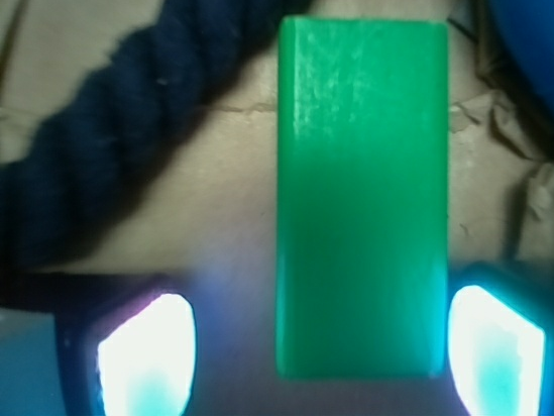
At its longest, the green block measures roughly 0.06 meters.
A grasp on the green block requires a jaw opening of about 0.03 meters.
